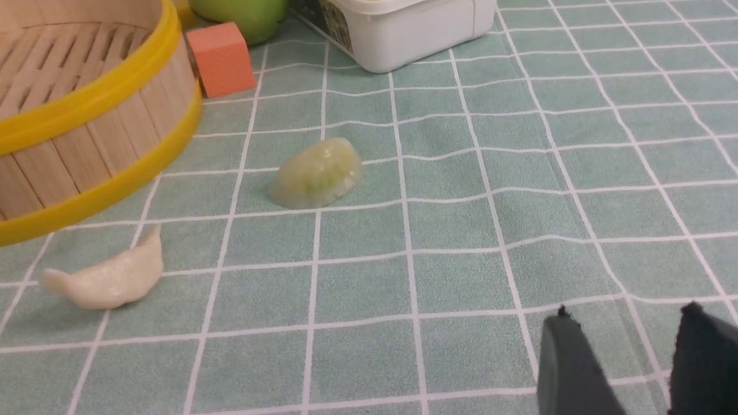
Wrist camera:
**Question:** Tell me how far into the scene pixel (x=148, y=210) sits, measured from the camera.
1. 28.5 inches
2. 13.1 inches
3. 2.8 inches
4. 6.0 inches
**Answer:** 2

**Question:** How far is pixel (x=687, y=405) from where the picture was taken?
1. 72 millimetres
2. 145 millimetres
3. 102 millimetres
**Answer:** 3

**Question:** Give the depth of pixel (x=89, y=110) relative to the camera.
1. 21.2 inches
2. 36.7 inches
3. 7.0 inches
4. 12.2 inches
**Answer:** 4

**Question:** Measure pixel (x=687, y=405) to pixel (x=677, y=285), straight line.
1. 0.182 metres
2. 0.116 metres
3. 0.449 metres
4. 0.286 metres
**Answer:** 1

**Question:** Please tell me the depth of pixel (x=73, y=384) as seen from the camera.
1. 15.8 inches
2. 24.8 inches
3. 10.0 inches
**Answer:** 3

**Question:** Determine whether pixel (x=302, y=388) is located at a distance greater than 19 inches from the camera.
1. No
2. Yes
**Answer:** 1

